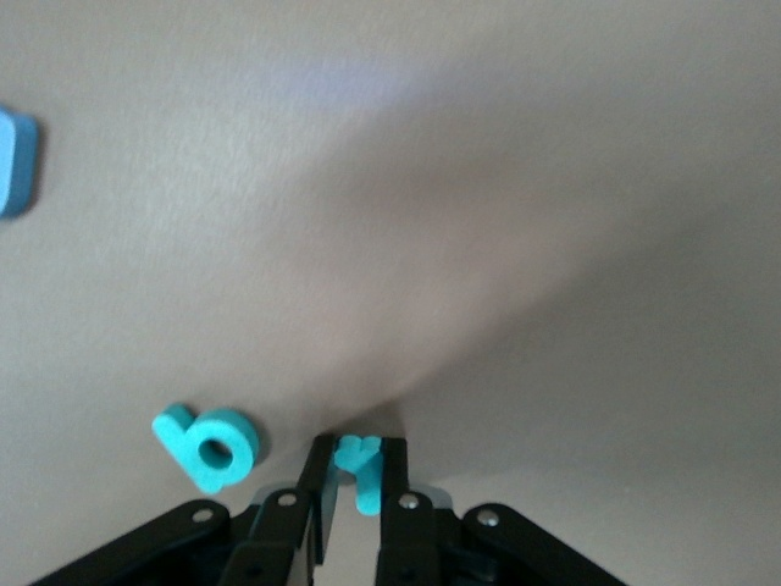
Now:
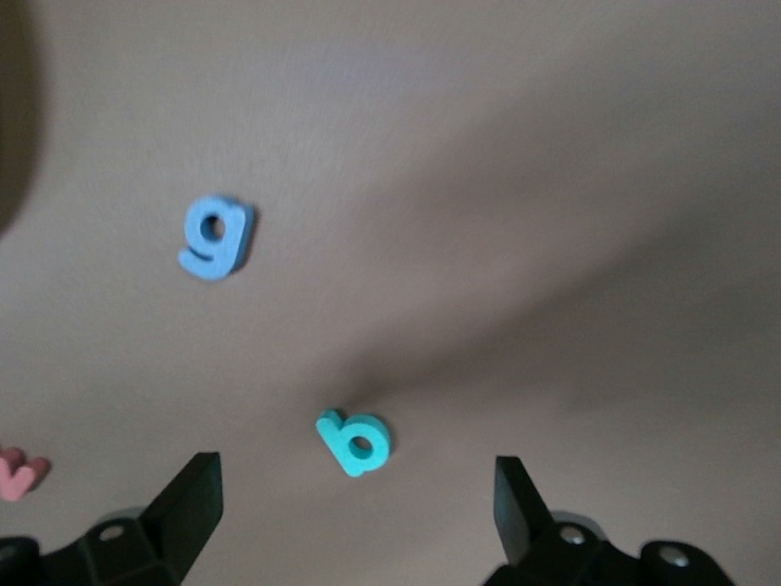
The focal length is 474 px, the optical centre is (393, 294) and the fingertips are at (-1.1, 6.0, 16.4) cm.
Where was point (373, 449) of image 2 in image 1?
[232, 456]
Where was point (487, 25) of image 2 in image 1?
out of view
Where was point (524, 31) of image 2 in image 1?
out of view
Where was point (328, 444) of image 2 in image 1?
[171, 451]
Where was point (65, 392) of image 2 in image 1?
out of view
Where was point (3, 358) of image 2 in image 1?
out of view
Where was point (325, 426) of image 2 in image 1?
[166, 426]
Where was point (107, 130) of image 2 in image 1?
out of view
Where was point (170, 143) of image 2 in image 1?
out of view
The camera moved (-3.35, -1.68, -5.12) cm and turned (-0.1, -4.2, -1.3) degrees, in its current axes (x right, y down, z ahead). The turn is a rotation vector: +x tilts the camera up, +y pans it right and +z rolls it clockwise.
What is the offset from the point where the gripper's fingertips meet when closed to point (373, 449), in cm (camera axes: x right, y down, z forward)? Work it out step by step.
Match in image 1: (232, 456)
Lens distortion: small
Without the rotation = (232, 456) rotated by (0.1, 4.2, 1.3) degrees = (266, 448)
Shift in x = 266 − 373 = -107 px
Pixels from centre = 266 − 393 = -127 px
Depth = (focal length × move right − pixels from centre × move ahead) ÷ shift = (474 × (-3.35) − (-127) × (-5.12)) ÷ (-107) = (-1587.9 − 650.24) ÷ (-107) = -2238.14 ÷ (-107) = 20.9 cm
Right of the camera = (x − centre x) × depth ÷ focal length = (373 − 393) × 20.9 ÷ 474 = -0.9 cm
Down from the camera = (y − centre y) × depth ÷ focal length = (449 − 294) × 20.9 ÷ 474 = 6.8 cm
From the fingertips = (right, down, depth) − fingertips = (-0.9, 6.8, 20.9) − (-1.1, 6.0, 16.4) = (0.2, 0.8, 4.5) cm
Would the fingertips close on that exact spot? no
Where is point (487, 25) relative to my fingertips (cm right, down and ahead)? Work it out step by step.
Match in image 1: out of view, so can't triangulate
Estimated depth ≈ 16.6 cm
Right of the camera ≈ 3.3 cm
Down from the camera ≈ -9.6 cm
From the fingertips = (right, down, depth) − fingertips = (3.3, -9.6, 16.6) − (-1.1, 6.0, 16.4) = (4.4, -15.6, 0.2) cm
Would the fingertips close on that exact spot? no
